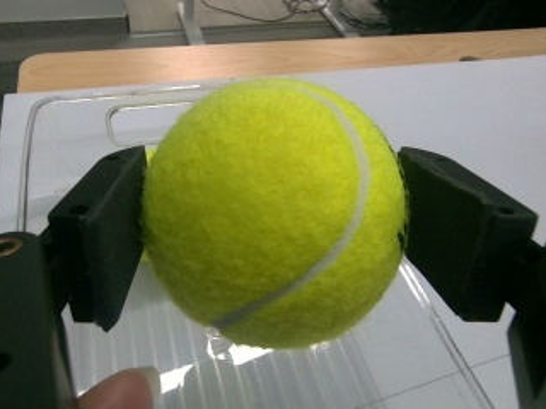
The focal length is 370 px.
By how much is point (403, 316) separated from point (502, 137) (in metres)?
0.247

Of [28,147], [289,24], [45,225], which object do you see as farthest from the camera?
[289,24]

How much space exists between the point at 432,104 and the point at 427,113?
0.020 metres

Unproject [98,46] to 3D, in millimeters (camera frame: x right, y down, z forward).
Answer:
(-740, -667, 1499)

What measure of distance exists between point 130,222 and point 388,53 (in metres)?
0.491

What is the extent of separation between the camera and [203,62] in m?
0.416

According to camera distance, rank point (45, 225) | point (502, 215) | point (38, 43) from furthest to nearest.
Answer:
1. point (38, 43)
2. point (45, 225)
3. point (502, 215)

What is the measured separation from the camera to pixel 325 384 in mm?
200

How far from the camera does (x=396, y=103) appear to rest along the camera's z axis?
386mm

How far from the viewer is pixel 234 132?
0.274ft

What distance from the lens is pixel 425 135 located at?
0.359 meters

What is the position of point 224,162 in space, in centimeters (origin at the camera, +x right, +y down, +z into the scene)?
(-1.1, -0.9, 8.2)

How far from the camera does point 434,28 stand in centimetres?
175.0

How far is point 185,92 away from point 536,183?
314 millimetres

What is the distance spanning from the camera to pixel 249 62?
43.1 cm

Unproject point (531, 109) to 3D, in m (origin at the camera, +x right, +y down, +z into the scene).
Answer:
(0.280, -0.103, 0.421)

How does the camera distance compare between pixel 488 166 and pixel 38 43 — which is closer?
pixel 488 166

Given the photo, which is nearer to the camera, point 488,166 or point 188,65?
point 488,166

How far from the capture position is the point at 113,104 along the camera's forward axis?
21.1cm

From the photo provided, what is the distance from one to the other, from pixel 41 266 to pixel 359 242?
0.208 ft

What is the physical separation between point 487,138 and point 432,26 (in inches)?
65.95

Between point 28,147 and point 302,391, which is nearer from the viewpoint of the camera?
point 28,147

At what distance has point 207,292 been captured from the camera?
0.085 metres
